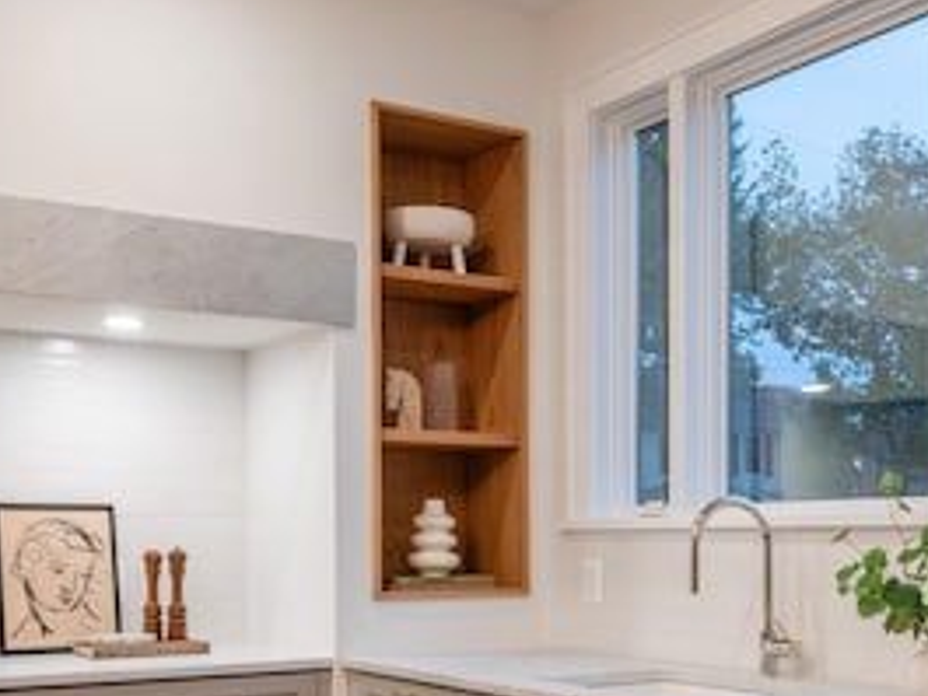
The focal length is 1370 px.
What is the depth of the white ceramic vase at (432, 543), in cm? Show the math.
Opposite edges: (427, 498), (438, 578)
Real size ≈ 24.4 cm
Size in the image = √((438 - 427)² + (578 - 498)²) = 81 px
Depth = focal length · real size / size in the image = 1370 · 24.4 / 81 = 412.7 cm
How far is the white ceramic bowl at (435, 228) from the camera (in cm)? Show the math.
Opposite edges: (383, 224), (476, 230)
Real size ≈ 27.5 cm
Size in the image = √((476 - 383)² + (230 - 224)²) = 93 px
Depth = focal length · real size / size in the image = 1370 · 27.5 / 93 = 405.1 cm
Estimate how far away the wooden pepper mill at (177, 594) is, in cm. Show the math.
Opposite edges: (177, 547), (177, 641)
Real size ≈ 26.5 cm
Size in the image = 641 - 547 = 94 px
Depth = focal length · real size / size in the image = 1370 · 26.5 / 94 = 386.2 cm
